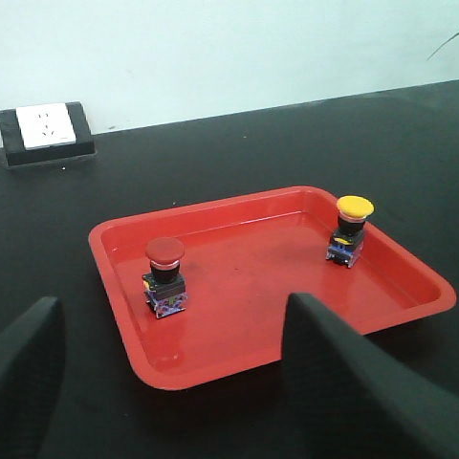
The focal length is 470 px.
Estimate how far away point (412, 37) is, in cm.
112.6
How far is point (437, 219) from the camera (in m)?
0.66
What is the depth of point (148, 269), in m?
0.55
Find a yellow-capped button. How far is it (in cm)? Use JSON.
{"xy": [354, 206], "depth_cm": 52.6}
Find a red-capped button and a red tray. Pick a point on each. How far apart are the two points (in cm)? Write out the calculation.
Red-capped button: at (163, 251), depth ≈ 45.3 cm
Red tray: at (256, 246), depth ≈ 59.4 cm
Gap in the image plane ≈ 11.3 cm
Depth gap = 59.4 − 45.3 = 14.1 cm
Total distance = √(gap in the image plane² + depth gap²) = √(11.3² + 14.1²) = 18.1 cm
